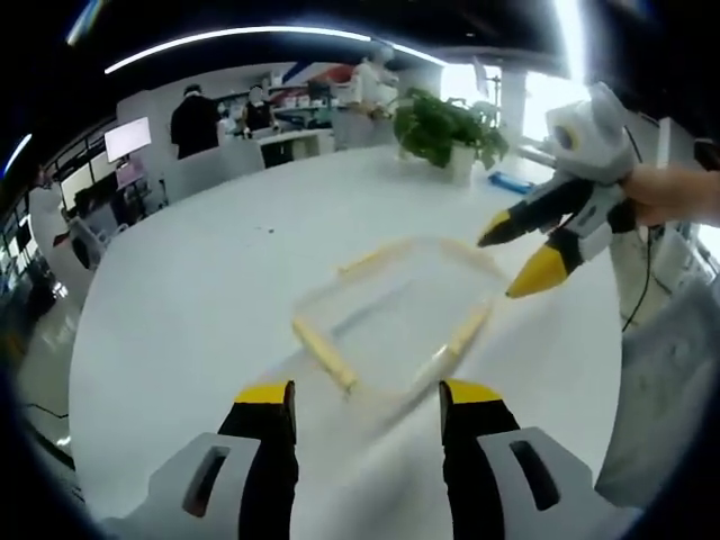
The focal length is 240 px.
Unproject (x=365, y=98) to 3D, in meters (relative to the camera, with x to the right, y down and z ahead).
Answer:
(-0.010, -1.075, 1.194)

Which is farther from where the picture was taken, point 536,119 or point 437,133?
point 536,119

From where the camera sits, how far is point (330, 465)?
5.27 inches

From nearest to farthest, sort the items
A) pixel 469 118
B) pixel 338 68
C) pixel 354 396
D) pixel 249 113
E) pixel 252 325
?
pixel 354 396
pixel 252 325
pixel 469 118
pixel 249 113
pixel 338 68

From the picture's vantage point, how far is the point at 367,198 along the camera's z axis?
0.54m

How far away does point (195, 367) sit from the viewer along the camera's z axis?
19.4cm

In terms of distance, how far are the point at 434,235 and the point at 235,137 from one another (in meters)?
3.85

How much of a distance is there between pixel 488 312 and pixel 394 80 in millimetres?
1626

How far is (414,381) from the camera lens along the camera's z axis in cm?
19.2

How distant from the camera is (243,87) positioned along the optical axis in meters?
2.71

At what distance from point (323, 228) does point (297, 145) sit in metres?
3.17

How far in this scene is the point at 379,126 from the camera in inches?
50.77

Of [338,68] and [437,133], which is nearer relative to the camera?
[437,133]

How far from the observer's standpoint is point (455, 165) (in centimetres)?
62.0

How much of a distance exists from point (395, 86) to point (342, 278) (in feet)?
5.15

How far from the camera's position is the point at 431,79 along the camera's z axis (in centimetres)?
371.5

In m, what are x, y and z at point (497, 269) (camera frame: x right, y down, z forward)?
(0.193, -0.004, 0.315)

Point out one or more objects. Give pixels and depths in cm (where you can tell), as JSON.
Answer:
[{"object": "potted plant", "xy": [449, 126], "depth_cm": 53.8}, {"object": "white round table", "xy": [180, 281], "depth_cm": 31.0}, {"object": "clear container", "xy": [394, 313]}]
